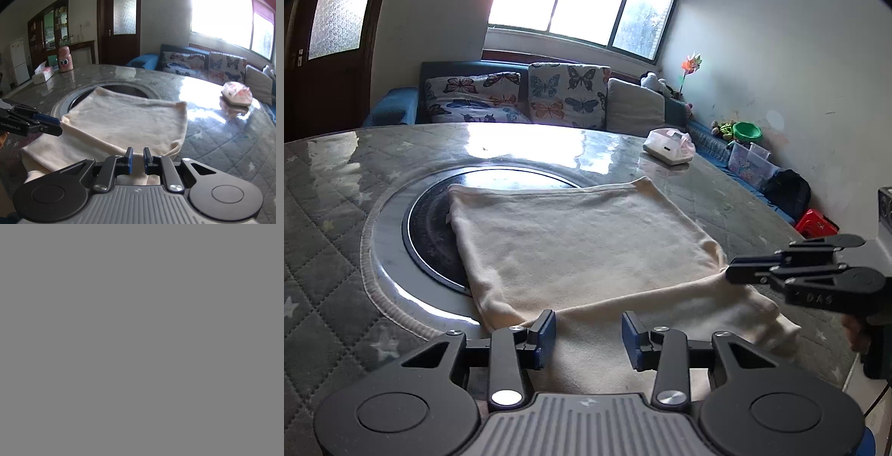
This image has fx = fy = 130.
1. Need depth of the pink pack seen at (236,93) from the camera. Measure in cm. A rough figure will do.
The depth is 34 centimeters.
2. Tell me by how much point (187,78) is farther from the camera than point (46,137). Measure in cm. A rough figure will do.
Estimated 32 centimeters.
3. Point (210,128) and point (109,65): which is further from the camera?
point (109,65)
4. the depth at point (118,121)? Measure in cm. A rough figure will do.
Estimated at 28 centimeters.
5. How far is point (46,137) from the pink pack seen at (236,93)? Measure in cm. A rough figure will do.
Best guess: 55 centimeters.
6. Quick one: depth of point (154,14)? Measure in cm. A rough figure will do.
147 centimeters from the camera.
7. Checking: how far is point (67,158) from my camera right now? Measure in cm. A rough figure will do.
Looks like 18 centimeters.
